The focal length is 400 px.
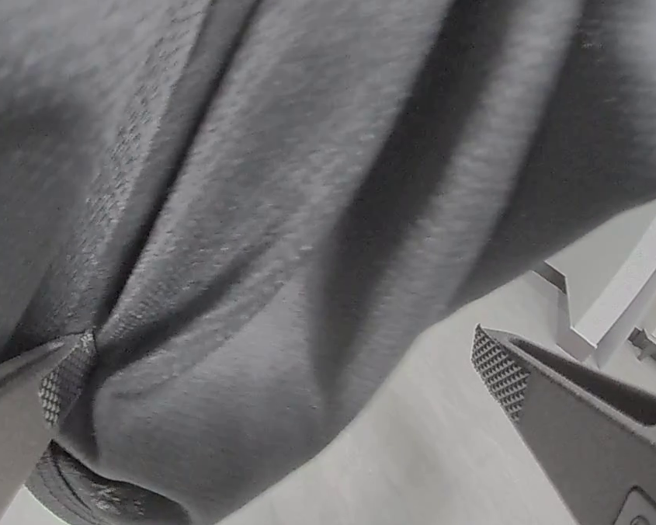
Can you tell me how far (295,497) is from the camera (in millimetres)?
626

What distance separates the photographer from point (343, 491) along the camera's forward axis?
679 mm

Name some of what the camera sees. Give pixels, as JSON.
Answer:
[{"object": "cloth", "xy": [196, 51]}]

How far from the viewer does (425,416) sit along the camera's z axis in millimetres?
952

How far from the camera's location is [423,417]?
0.942 metres

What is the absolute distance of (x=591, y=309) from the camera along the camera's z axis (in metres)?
1.585

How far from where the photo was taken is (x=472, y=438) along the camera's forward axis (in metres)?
0.963

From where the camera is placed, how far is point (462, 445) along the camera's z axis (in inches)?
36.43

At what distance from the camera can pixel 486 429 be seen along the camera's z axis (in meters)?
1.014
